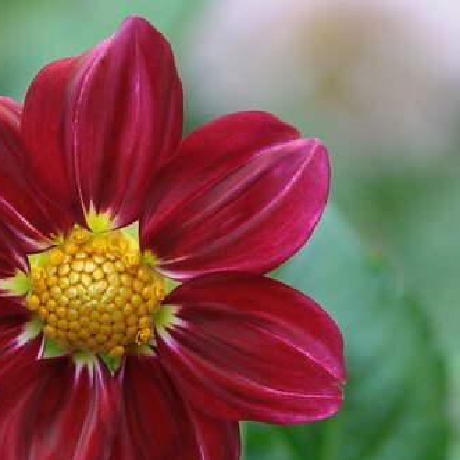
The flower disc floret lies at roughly 36.1 centimeters from the camera.
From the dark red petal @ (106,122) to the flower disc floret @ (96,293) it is 2.8 centimeters.
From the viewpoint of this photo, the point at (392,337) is 42.2 centimeters away.
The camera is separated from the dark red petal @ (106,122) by 34.7 centimeters.
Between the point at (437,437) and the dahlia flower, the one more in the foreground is the dahlia flower.
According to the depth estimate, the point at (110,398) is 35.1 centimeters from the camera.
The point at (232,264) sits 34.8 centimeters from the camera.
